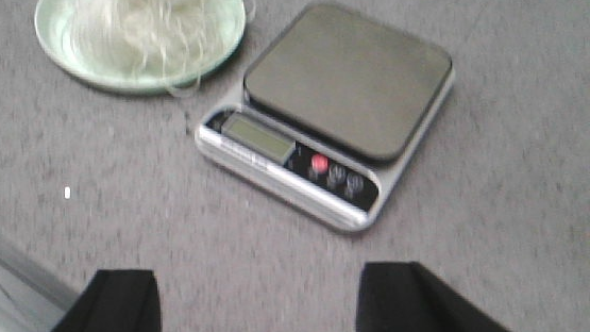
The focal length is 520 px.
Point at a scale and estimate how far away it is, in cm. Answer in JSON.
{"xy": [326, 119], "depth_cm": 39.4}
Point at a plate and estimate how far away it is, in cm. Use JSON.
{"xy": [54, 5], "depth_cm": 47.7}
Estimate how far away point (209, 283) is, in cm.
34.9
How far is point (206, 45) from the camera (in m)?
0.437
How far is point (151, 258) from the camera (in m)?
0.355
